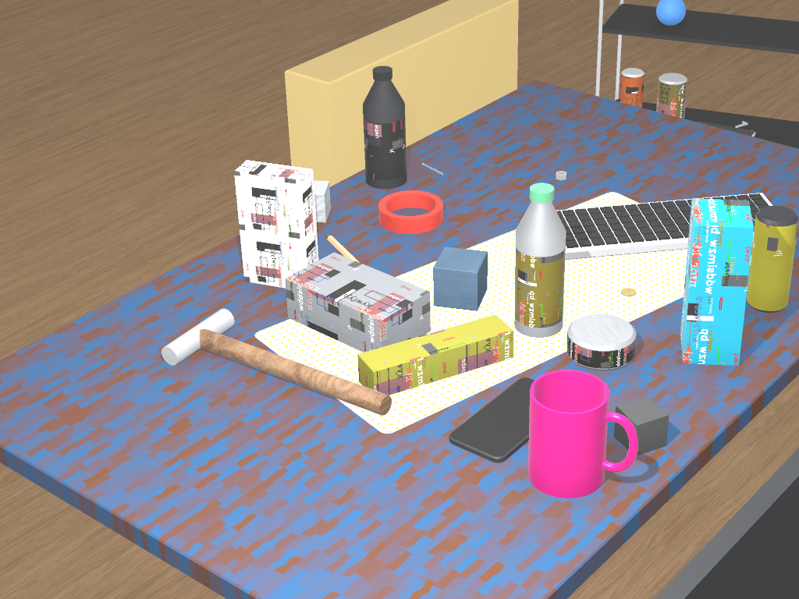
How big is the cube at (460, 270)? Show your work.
Actual size ≈ 8.1 cm
Endpoints: (456, 308), (463, 249)
Size in the image = sqrt((463 - 456)^2 + (308 - 249)^2) = 59 px
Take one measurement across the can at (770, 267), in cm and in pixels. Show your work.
Actual size ≈ 14.1 cm
Endpoints: (765, 312), (778, 206)
Size in the image = sqrt((778 - 765)^2 + (312 - 206)^2) = 107 px
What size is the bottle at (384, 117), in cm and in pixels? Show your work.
Actual size ≈ 19.1 cm
Endpoints: (382, 65), (387, 188)
Size in the image = sqrt((387 - 382)^2 + (188 - 65)^2) = 123 px
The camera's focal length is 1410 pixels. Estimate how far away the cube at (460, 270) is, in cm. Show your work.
Distance from the camera = focal length * actual size / size in the image = 1410 * 8.1 / 59 = 193.6 cm
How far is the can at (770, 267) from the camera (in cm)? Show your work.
Distance from the camera = focal length * actual size / size in the image = 1410 * 14.1 / 107 = 185.8 cm
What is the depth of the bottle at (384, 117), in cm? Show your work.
Distance from the camera = focal length * actual size / size in the image = 1410 * 19.1 / 123 = 219.0 cm
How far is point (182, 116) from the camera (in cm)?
412.9
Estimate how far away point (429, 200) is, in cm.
212.1
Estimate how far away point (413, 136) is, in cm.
312.1
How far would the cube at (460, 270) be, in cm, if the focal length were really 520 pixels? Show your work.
Distance from the camera = focal length * actual size / size in the image = 520 * 8.1 / 59 = 71.4 cm
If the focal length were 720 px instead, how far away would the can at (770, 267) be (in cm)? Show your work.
Distance from the camera = focal length * actual size / size in the image = 720 * 14.1 / 107 = 94.9 cm
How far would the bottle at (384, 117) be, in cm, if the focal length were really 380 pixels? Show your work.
Distance from the camera = focal length * actual size / size in the image = 380 * 19.1 / 123 = 59.0 cm
